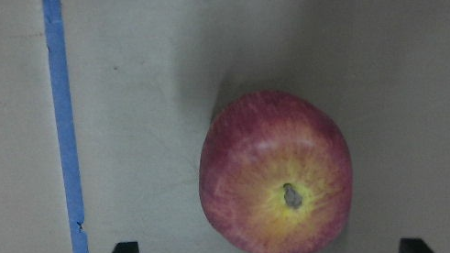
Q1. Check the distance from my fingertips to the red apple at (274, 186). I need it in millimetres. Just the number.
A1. 31

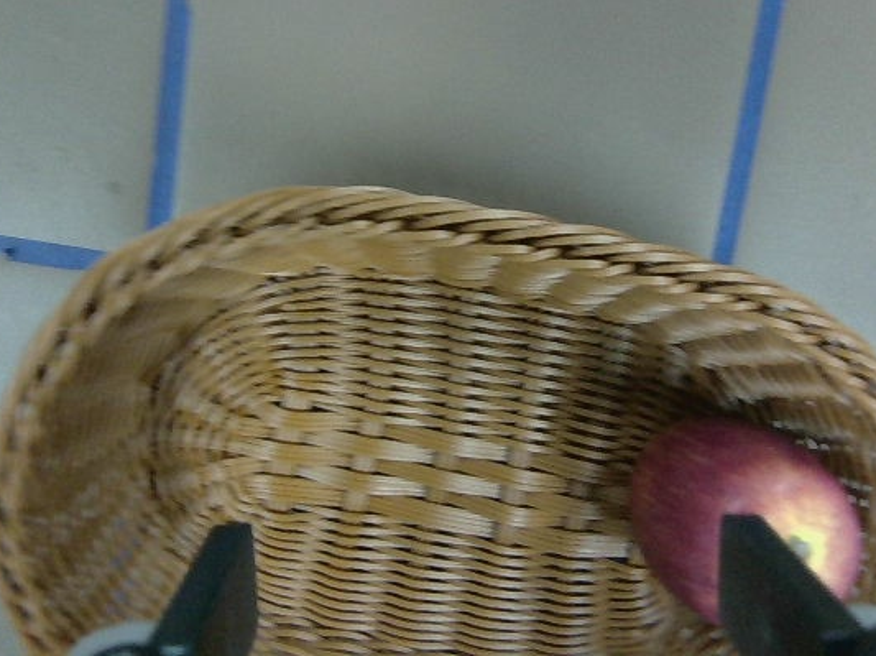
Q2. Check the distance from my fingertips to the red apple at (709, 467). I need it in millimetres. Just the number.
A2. 151

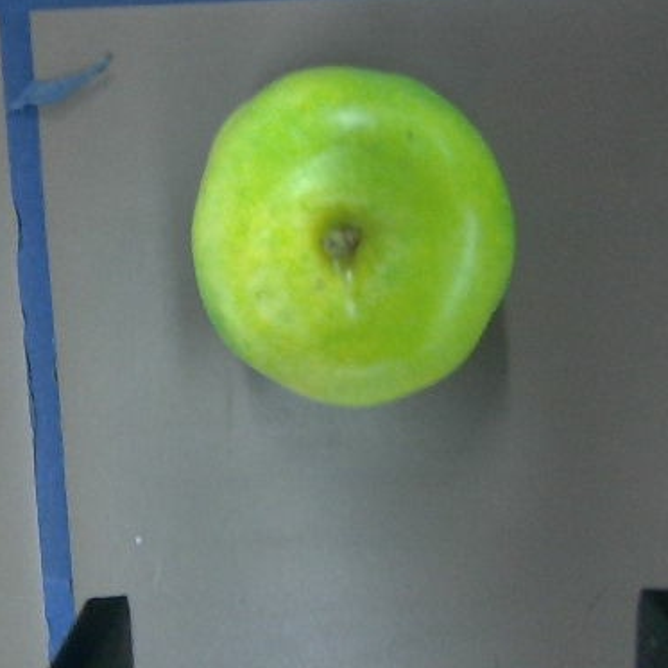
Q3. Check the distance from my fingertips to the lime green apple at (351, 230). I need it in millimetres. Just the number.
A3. 96

